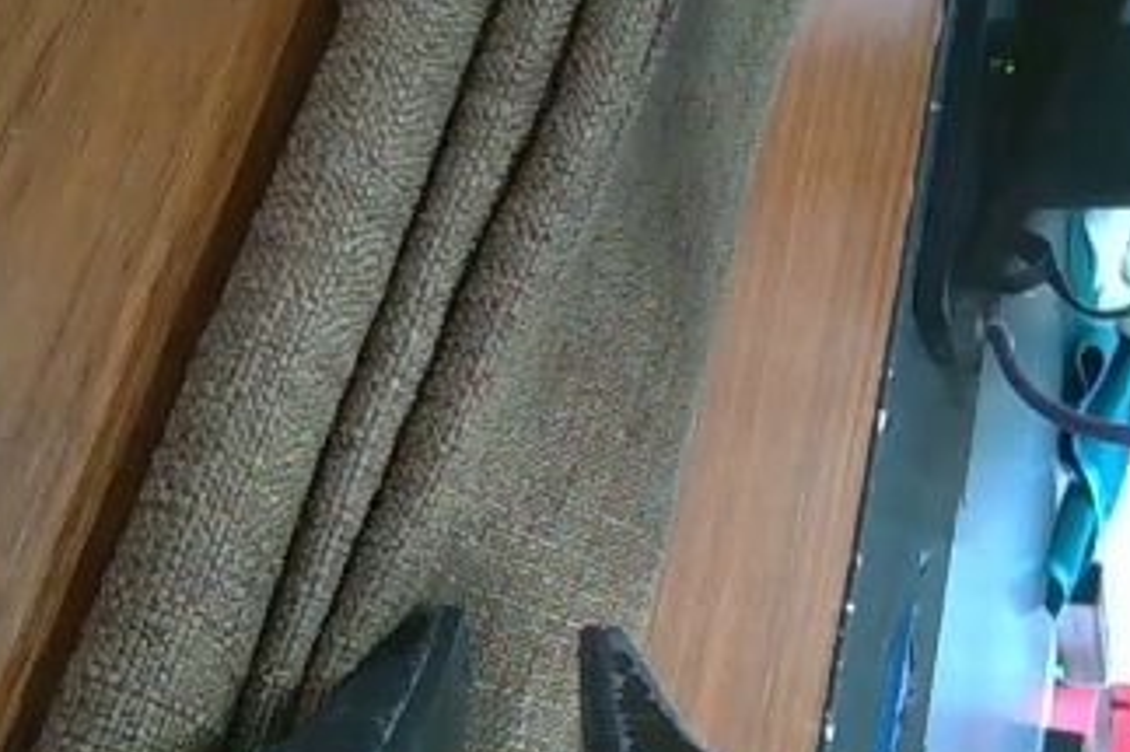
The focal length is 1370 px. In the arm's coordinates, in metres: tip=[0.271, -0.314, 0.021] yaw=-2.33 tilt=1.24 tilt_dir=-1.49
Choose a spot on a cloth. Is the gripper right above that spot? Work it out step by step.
Cloth: pixel (439, 400)
Going straight down, the gripper lands at: (493, 642)
Error right in the picture ≈ -0.011 m
Error up in the picture ≈ 0.027 m
Picture right, in the arm's axes = (cos(yaw), sin(yaw)) = (cos(-2.33), sin(-2.33)) = (-0.688, -0.725)
Picture up, in the arm's axes = (-sin(yaw), cos(yaw)) = (0.725, -0.688)
Move = error right · picture right + error up · picture up = -0.011 · (-0.688, -0.725) + 0.027 · (0.725, -0.688) = (0.027, -0.011) m
Target = tip + move = (0.271, -0.314) + (0.027, -0.011) = (0.298, -0.325) m
Length of the move = √(0.027² + (-0.011)²) = 0.029 m
Lined up (within 0.02 m)? 0.029 ≥ 0.02, so no
